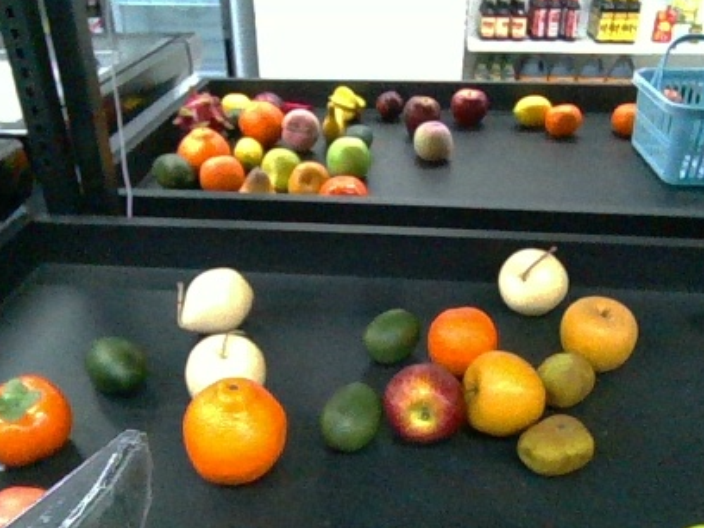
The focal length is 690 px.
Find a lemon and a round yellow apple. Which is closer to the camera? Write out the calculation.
Lemon: pixel (256, 154), depth: about 154.1 cm
Round yellow apple: pixel (601, 332), depth: about 81.5 cm
Compare the depths: 81.5 < 154.1
Closer: round yellow apple
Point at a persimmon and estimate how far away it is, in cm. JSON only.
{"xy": [19, 418], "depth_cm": 64.8}
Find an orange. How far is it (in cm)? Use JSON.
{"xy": [461, 339], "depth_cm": 78.9}
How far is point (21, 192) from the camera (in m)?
1.089
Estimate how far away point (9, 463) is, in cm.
65.7
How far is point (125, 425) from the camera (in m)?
0.737
